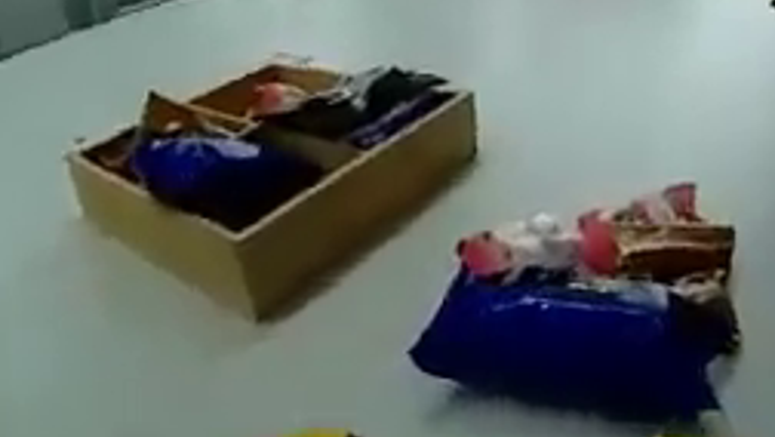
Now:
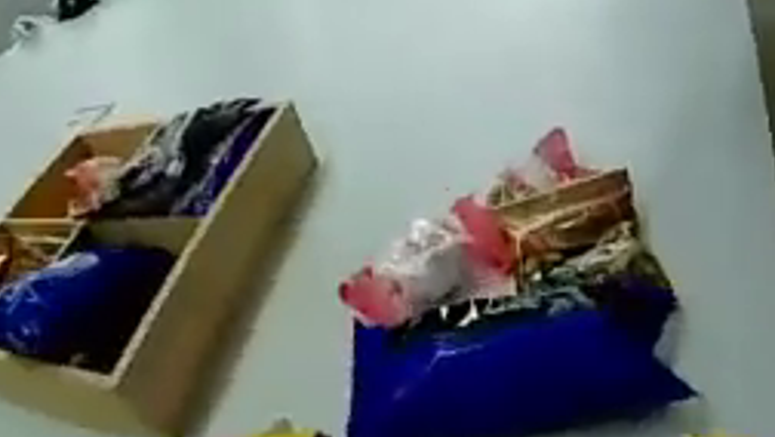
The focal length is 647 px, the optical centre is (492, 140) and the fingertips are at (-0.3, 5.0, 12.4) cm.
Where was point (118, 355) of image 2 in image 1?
[249, 223]
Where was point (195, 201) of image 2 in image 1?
[364, 136]
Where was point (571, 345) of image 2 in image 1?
[632, 339]
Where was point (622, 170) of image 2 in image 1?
[730, 228]
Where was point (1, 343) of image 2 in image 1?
[152, 181]
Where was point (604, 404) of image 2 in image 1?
[643, 392]
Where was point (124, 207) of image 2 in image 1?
[300, 121]
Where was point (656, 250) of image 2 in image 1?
[736, 302]
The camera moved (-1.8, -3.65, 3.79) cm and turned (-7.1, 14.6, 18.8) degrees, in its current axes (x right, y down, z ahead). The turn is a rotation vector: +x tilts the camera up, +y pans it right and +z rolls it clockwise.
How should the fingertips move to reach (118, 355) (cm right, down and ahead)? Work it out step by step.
In image 1: (249, 223)
Lens distortion: too large to triangulate
Estimated depth ≈ 26.7 cm
Right of the camera ≈ -18.4 cm
Down from the camera ≈ 10.6 cm
From the fingertips = (right, down, depth) − fingertips = (-18.4, 10.6, 26.7) − (-0.3, 5.0, 12.4) = (-18.1, 5.6, 14.3) cm
Between the fingers? no
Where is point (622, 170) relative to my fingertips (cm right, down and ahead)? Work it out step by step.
In image 1: (730, 228)
Lens distortion: small
With the camera's turn undone = (730, 228) rotated by (7.1, -14.6, -18.8) degrees = (559, 95)
Parallax in y = 95 − 170 = -75 px
Pixels from centre = 95 − 140 = -45 px
Depth = (focal length × move down − pixels from centre × move ahead) ÷ parallax = (647 × (-3.65) − (-45) × 3.79) ÷ (-75) = (-2361.55 − (-170.55)) ÷ (-75) = -2191 ÷ (-75) = 29.2 cm
Right of the camera = (x − centre x) × depth ÷ focal length = (622 − 492) × 29.2 ÷ 647 = 5.9 cm
Down from the camera = (y − centre y) × depth ÷ focal length = (170 − 140) × 29.2 ÷ 647 = 1.4 cm
From the fingertips = (right, down, depth) − fingertips = (5.9, 1.4, 29.2) − (-0.3, 5.0, 12.4) = (6.2, -3.6, 16.8) cm
Between the fingers? no
